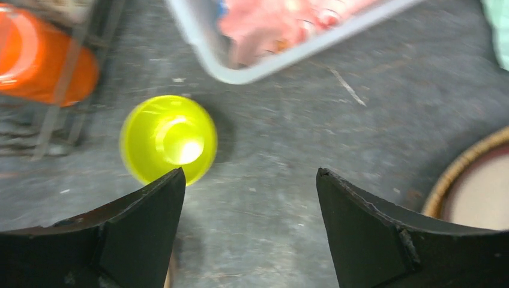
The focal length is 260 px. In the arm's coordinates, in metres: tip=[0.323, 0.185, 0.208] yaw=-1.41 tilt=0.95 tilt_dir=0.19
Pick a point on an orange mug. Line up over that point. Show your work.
Orange mug: at (34, 43)
Where the gripper would land: (258, 166)
Offset right in the picture: about -0.205 m
Offset up in the picture: about 0.118 m
Picture right, in the arm's axes = (cos(yaw), sin(yaw)) = (cos(-1.41), sin(-1.41)) = (0.160, -0.987)
Picture up, in the arm's axes = (-sin(yaw), cos(yaw)) = (0.987, 0.160)
Move = offset right * picture right + offset up * picture up = -0.205 * (0.160, -0.987) + 0.118 * (0.987, 0.160) = (0.084, 0.221) m
Target = tip + move = (0.323, 0.185) + (0.084, 0.221) = (0.407, 0.406) m
Distance to move = sqrt(0.084^2 + 0.221^2) = 0.236 m
Lined up already (within 0.02 m)? 0.236 >= 0.02, so no
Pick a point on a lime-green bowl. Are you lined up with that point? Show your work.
Lime-green bowl: at (168, 134)
Where the gripper would land: (258, 166)
Offset right in the picture: about -0.119 m
Offset up in the picture: about 0.044 m
Picture right, in the arm's axes = (cos(yaw), sin(yaw)) = (cos(-1.41), sin(-1.41)) = (0.160, -0.987)
Picture up, in the arm's axes = (-sin(yaw), cos(yaw)) = (0.987, 0.160)
Move = offset right * picture right + offset up * picture up = -0.119 * (0.160, -0.987) + 0.044 * (0.987, 0.160) = (0.024, 0.124) m
Target = tip + move = (0.323, 0.185) + (0.024, 0.124) = (0.347, 0.309) m
Distance to move = sqrt(0.024^2 + 0.124^2) = 0.126 m
Lined up (within 0.02 m)? 0.126 >= 0.02, so no
